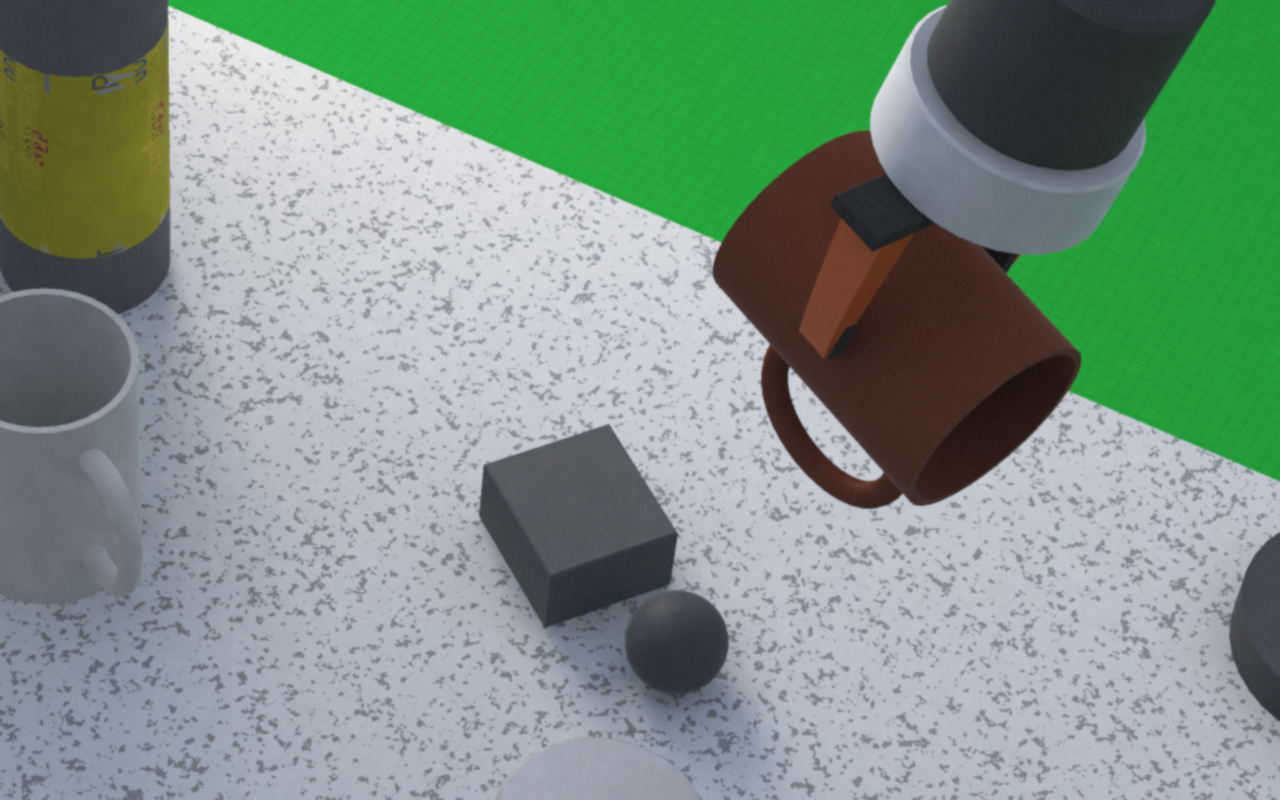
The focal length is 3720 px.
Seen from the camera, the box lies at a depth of 1.5 metres.
